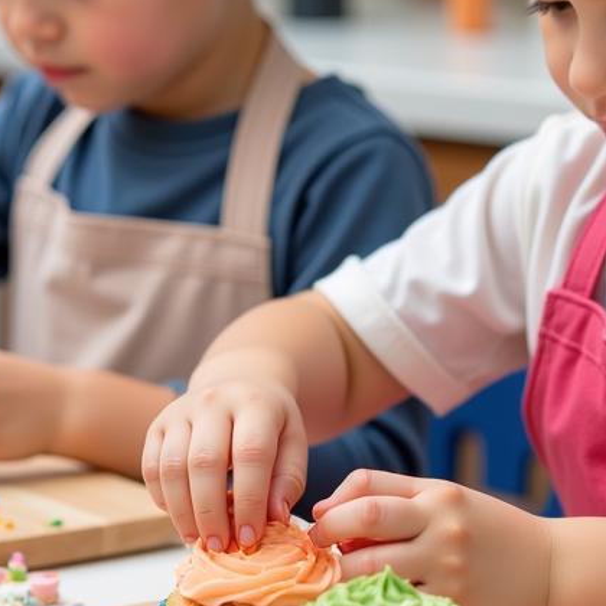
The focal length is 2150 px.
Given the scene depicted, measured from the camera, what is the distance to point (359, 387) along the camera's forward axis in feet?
4.42

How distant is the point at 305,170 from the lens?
5.32 feet

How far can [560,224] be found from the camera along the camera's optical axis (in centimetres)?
131

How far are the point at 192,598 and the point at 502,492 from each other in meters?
1.05

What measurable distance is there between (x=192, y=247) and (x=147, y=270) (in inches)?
2.0

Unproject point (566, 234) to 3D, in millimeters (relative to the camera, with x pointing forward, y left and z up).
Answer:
(1297, -159, 41)

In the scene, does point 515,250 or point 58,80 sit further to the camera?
point 58,80

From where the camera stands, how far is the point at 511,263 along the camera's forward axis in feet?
4.39

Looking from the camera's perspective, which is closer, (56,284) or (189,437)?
(189,437)

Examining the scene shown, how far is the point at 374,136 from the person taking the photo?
1617 millimetres

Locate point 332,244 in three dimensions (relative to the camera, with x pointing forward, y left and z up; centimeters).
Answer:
(158, -2, 4)

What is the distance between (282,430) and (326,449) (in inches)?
15.0

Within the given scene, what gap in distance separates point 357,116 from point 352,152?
1.9 inches

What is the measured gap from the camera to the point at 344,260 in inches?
62.1

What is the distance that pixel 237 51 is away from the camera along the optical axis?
1.71 metres

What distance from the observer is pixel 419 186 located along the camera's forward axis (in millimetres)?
1627

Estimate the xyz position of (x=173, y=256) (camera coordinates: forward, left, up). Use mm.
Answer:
(1672, 100, 36)

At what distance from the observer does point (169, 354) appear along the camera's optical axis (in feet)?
5.55

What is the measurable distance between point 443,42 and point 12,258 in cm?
117

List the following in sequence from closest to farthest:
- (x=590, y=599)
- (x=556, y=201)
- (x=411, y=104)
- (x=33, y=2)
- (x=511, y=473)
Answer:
(x=590, y=599), (x=556, y=201), (x=33, y=2), (x=511, y=473), (x=411, y=104)

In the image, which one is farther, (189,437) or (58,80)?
(58,80)

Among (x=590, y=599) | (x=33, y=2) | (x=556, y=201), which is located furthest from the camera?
(x=33, y=2)

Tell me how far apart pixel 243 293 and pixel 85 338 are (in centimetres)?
16
